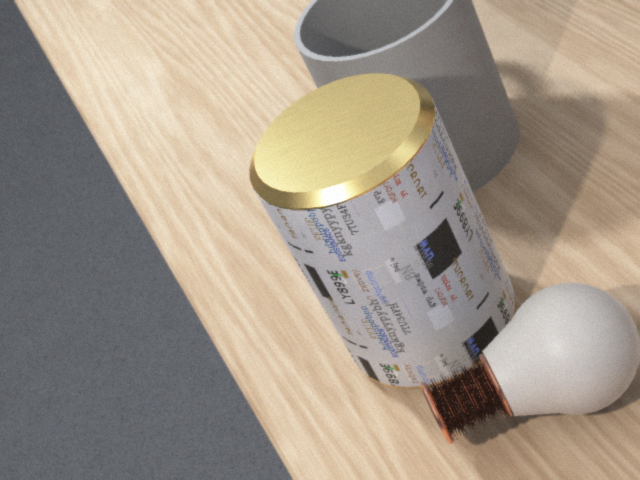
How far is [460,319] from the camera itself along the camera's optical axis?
441 mm

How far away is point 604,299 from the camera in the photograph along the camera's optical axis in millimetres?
405

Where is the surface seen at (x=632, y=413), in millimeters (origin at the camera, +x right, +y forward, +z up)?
(113, 416, -63)

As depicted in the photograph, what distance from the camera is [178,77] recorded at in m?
0.74

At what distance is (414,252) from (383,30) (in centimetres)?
18.8

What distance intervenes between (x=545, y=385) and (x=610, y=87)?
209mm

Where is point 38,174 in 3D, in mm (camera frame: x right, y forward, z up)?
(-507, 2063, 118)

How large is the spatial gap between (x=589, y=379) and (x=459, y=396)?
0.05 m

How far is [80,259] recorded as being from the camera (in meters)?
1.81

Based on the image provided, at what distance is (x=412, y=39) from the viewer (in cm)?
48.7

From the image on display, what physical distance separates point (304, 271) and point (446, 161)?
0.07m

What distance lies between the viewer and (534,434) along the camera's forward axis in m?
0.43

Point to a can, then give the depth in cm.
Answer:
[384, 227], 40.6 cm

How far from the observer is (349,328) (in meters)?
0.45

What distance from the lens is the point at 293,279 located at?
0.55 meters

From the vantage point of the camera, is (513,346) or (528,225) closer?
(513,346)

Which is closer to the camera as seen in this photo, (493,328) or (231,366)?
(493,328)

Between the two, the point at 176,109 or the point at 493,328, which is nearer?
the point at 493,328
